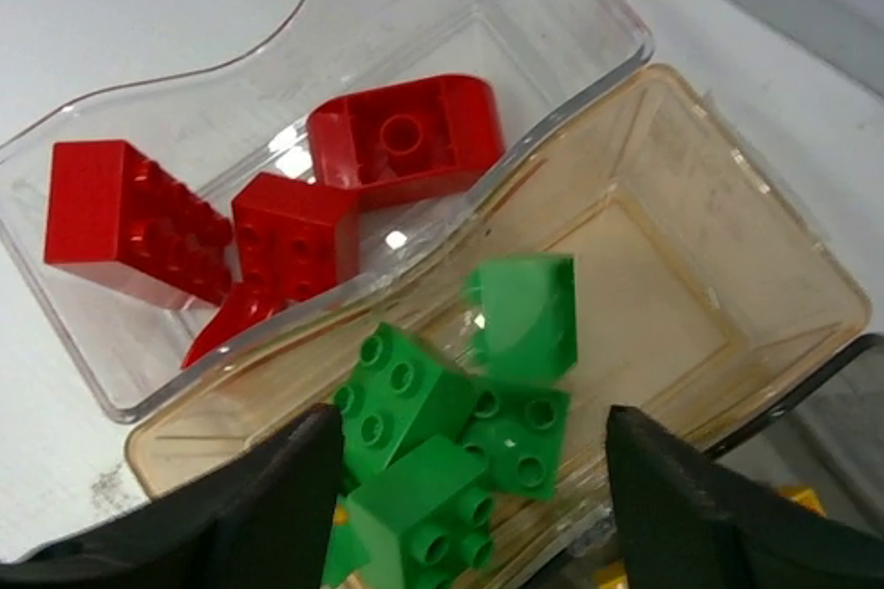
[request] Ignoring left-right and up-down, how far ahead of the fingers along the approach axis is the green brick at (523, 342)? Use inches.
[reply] around 1.7 in
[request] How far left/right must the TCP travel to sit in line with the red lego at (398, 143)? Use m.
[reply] 0.023 m to the left
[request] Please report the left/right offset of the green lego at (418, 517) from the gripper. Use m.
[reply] 0.012 m to the left
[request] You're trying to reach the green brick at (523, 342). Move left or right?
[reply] right
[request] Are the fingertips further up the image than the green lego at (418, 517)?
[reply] yes
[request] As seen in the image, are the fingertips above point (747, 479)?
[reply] yes
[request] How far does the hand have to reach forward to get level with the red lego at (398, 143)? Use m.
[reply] around 0.102 m
